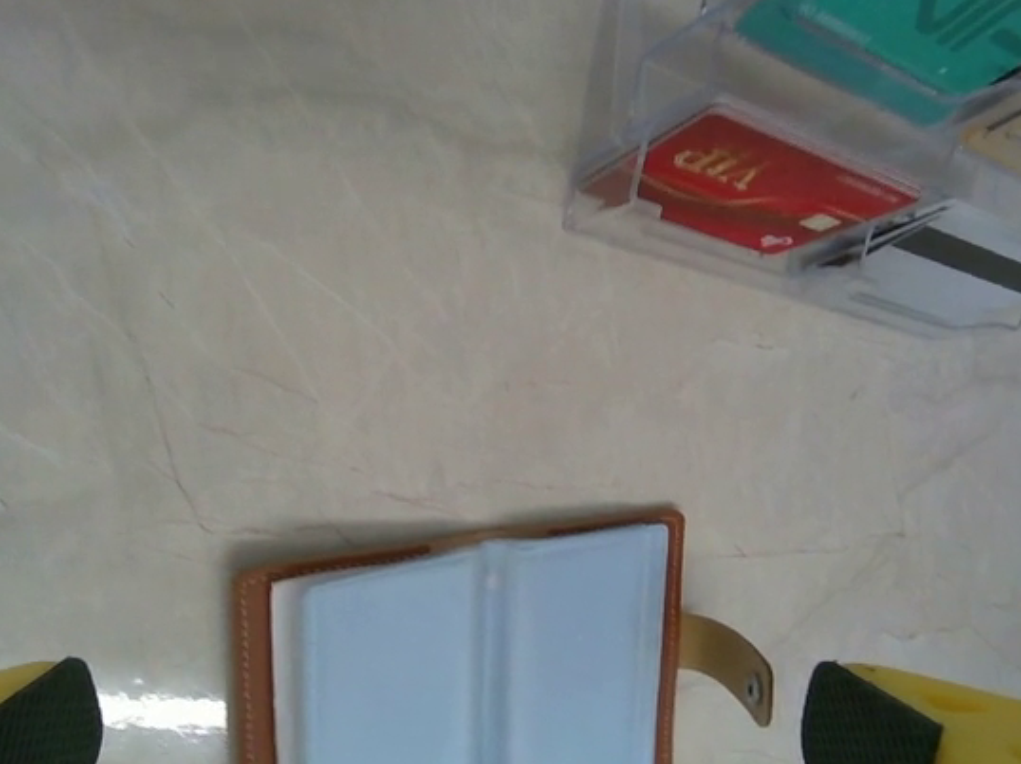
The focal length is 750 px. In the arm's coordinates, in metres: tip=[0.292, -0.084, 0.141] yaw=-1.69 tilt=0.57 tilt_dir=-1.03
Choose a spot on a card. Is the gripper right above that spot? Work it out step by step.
Card: pixel (727, 181)
Spot straight below the gripper: (244, 506)
Gap right in the image: about 0.128 m
Gap up in the image: about 0.088 m
Image right, in the arm's axes = (cos(yaw), sin(yaw)) = (cos(-1.69), sin(-1.69)) = (-0.119, -0.993)
Image up, in the arm's axes = (-sin(yaw), cos(yaw)) = (0.993, -0.119)
Move = gap right * image right + gap up * image up = 0.128 * (-0.119, -0.993) + 0.088 * (0.993, -0.119) = (0.072, -0.138) m
New position = tip + move = (0.292, -0.084) + (0.072, -0.138) = (0.364, -0.222) m
Length of the move = sqrt(0.072^2 + (-0.138)^2) = 0.156 m
Lined up (within 0.02 m)? 0.156 >= 0.02, so no
